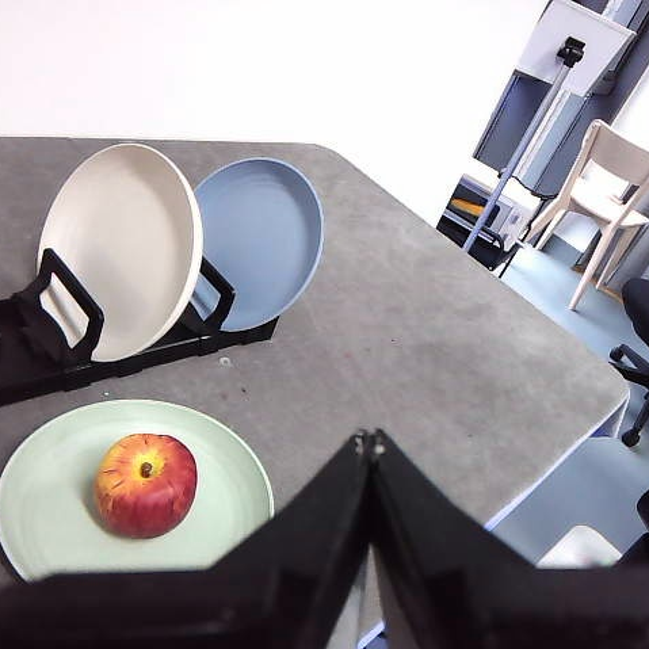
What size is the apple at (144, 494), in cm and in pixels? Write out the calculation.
Real span ~ 7.2 cm
Opposite edges: (144, 434), (144, 537)
Apparent span = 537 - 434 = 103 px
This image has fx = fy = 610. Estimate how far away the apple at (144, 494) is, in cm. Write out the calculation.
Depth = focal length * real span / apparent span = 610 * 7.2 / 103 = 42.6 cm
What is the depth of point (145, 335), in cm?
54.3
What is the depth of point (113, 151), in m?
0.572
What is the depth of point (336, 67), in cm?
117.0
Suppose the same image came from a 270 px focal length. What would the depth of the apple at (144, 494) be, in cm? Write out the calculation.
Depth = focal length * real span / apparent span = 270 * 7.2 / 103 = 18.9 cm
